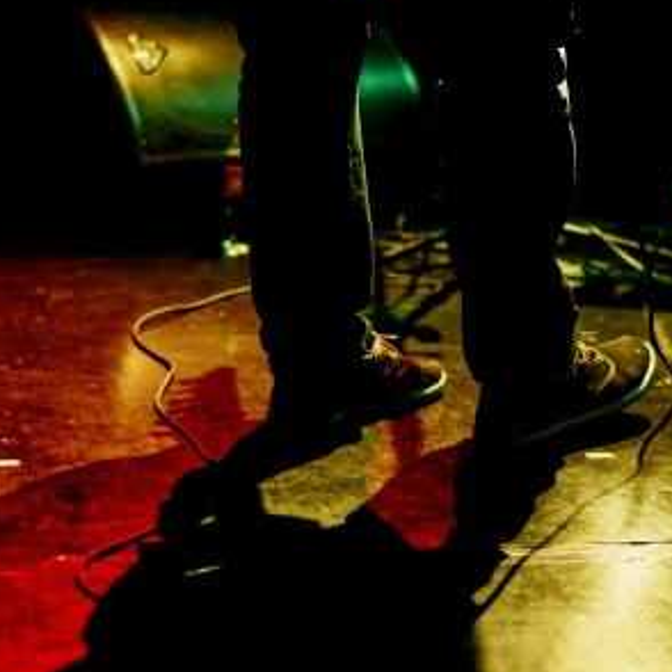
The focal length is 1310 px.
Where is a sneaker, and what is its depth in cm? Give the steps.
Position in the image: (565, 396)
Edges: (474, 435), (652, 355)
Span in pixels = √((652 - 474)² + (435 - 355)²) = 195 px
Real span ≈ 26.0 cm
Depth = focal length · real span / span in pixels = 1310 · 26.0 / 195 = 174.7 cm
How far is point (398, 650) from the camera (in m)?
1.332
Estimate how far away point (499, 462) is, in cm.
172.6
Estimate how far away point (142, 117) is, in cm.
255.8
